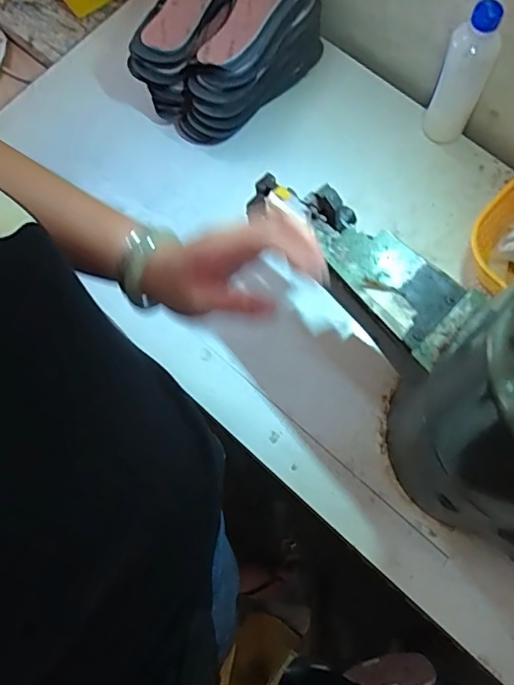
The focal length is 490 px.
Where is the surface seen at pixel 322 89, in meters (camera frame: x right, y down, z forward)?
(0.103, -0.362, 0.755)

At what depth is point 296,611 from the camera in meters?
1.18

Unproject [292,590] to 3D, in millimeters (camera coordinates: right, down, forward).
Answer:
(97, 641, 1194)

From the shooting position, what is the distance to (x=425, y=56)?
27.09 inches

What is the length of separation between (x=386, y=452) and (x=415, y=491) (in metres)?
0.06

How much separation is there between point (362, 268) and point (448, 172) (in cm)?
33.7

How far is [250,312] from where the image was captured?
13.84 inches

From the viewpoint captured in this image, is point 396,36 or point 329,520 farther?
point 396,36

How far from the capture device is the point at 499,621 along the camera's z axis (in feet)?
1.65

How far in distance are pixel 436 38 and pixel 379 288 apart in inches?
16.51

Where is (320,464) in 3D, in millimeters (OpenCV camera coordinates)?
(82, 153, 581)

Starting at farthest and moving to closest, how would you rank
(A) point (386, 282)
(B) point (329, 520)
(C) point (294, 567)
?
1. (C) point (294, 567)
2. (B) point (329, 520)
3. (A) point (386, 282)

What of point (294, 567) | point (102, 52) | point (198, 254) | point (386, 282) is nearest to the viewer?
point (198, 254)

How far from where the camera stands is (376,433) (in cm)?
58.7

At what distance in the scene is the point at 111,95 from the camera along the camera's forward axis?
78.0 cm

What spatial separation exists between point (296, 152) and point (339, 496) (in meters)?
0.47

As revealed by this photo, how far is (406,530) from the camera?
1.793ft

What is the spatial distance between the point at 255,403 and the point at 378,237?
0.26 meters

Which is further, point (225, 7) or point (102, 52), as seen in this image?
point (102, 52)

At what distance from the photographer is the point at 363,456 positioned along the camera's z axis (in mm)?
579

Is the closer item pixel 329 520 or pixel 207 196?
pixel 329 520

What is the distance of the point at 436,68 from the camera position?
0.69m

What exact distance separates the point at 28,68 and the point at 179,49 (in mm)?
353
